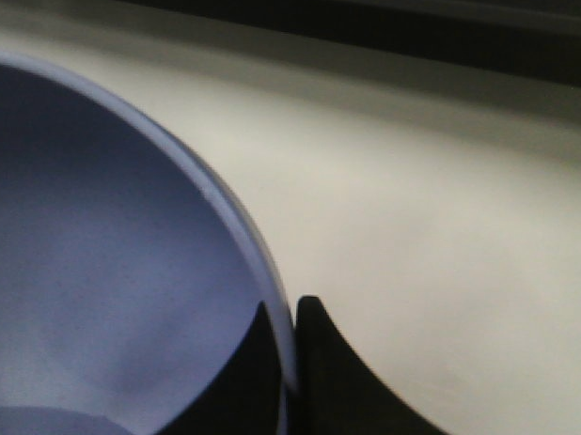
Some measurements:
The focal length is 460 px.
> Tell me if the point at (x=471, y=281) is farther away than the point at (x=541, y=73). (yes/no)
Yes
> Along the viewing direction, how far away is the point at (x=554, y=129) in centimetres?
27.6
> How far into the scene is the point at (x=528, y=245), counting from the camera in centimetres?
30.4
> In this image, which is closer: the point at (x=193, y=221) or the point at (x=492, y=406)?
point at (x=193, y=221)
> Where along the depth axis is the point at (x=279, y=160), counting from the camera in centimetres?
35.9
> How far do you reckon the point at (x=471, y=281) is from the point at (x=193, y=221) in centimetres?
25.1
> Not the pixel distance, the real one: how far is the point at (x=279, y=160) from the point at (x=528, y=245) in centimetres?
18.5
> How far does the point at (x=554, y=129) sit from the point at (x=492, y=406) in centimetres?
21.2
